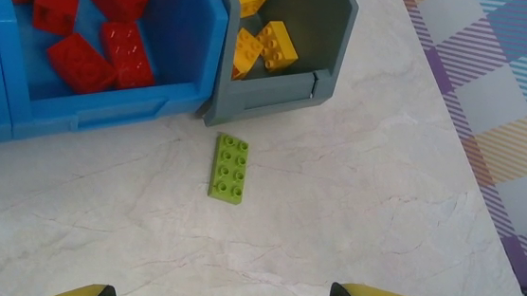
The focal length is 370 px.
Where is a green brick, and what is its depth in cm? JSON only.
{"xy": [227, 186], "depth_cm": 34.5}
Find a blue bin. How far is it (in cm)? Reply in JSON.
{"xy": [182, 25], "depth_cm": 31.1}
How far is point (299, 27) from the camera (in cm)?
40.7
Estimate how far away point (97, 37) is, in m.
0.342
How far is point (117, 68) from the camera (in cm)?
32.0
